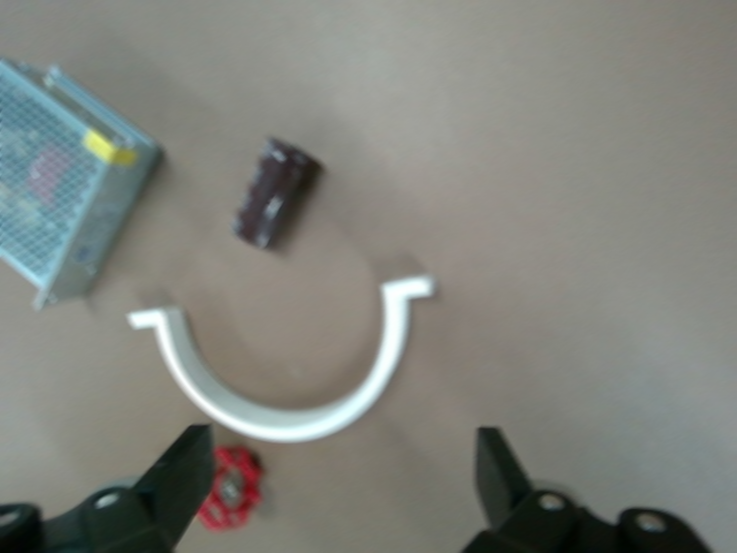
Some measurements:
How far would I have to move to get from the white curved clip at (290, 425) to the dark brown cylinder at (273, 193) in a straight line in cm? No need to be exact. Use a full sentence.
A string stretched from the white curved clip at (290, 425) to the dark brown cylinder at (273, 193) would measure 15 cm.

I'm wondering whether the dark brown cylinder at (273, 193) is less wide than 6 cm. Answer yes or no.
Yes.

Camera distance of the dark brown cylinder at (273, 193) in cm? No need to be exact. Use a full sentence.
The estimated depth of the dark brown cylinder at (273, 193) from the camera is 26 cm.

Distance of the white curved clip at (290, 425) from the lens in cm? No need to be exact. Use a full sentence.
The white curved clip at (290, 425) lies at roughly 29 cm from the camera.

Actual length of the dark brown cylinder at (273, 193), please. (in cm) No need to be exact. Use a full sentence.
The real-world length of the dark brown cylinder at (273, 193) comes to approximately 6 cm.

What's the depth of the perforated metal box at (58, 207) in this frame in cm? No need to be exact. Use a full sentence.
The range from the camera to the perforated metal box at (58, 207) is 28 cm.

